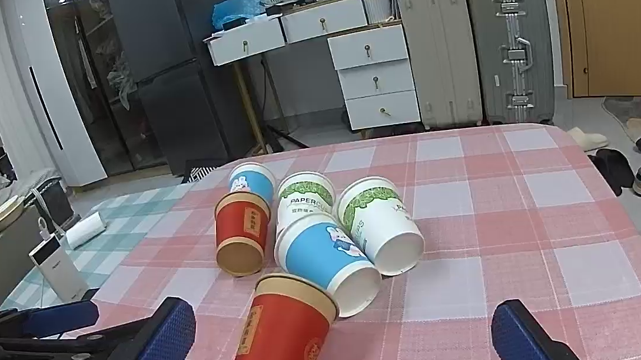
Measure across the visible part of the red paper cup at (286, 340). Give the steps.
Actual size ≈ 5.8 cm
Opposite edges: (245, 322), (318, 355)
Size in the image = √((318 − 245)² + (355 − 322)²) = 80 px
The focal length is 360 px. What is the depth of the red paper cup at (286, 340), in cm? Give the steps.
Distance from the camera = focal length × actual size / size in the image = 360 × 5.8 / 80 = 26.1 cm
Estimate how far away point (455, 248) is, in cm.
35.6
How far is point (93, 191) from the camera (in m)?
2.48
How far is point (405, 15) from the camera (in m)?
1.40
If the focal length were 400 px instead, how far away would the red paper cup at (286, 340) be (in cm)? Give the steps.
Distance from the camera = focal length × actual size / size in the image = 400 × 5.8 / 80 = 29.0 cm
